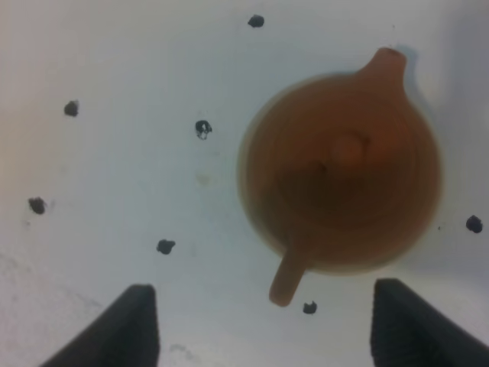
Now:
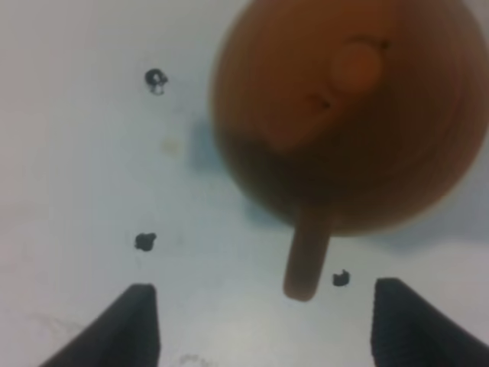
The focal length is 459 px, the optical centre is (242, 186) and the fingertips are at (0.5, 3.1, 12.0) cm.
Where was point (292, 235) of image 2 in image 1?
[284, 255]
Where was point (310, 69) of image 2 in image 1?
[319, 145]
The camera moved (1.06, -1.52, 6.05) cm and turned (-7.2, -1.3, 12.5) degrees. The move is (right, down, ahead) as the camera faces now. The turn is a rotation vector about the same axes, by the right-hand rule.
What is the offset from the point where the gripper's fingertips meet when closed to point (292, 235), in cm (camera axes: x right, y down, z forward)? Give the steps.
Match in image 1: (284, 255)
Lens distortion: small
Without the rotation = (284, 255) rotated by (7.2, 1.3, -12.5) degrees = (302, 186)
Parallax in y = 186 - 235 = -49 px
Pixels from centre = 186 - 186 = 0 px
Depth = (focal length * move down - pixels from centre * move ahead) / parallax = (459 * (-1.52) - 0 * 6.05) / (-49) = (-697.68 - 0) / (-49) = -697.68 / (-49) = 14.2 cm
Right of the camera = (x - centre x) * depth / focal length = (292 - 242) * 14.2 / 459 = 1.5 cm
Down from the camera = (y - centre y) * depth / focal length = (235 - 186) * 14.2 / 459 = 1.5 cm
From the fingertips = (right, down, depth) - fingertips = (1.5, 1.5, 14.2) - (0.5, 3.1, 12.0) = (1.0, -1.6, 2.2) cm
Between the fingers? no
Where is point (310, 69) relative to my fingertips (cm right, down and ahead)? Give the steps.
Match in image 1: (319, 145)
Lens distortion: small
Without the rotation = (319, 145) rotated by (7.2, 1.3, -12.5) degrees = (314, 69)
Parallax in x = 314 - 310 = 4 px, too small to triangulate
Depth ≈ 12.6 cm
Right of the camera = (x - centre x) * depth / focal length = (310 - 242) * 12.6 / 459 = 1.9 cm
Down from the camera = (y - centre y) * depth / focal length = (69 - 186) * 12.6 / 459 = -3.2 cm
From the fingertips = (right, down, depth) - fingertips = (1.9, -3.2, 12.6) - (0.5, 3.1, 12.0) = (1.4, -6.3, 0.6) cm
Between the fingers? no
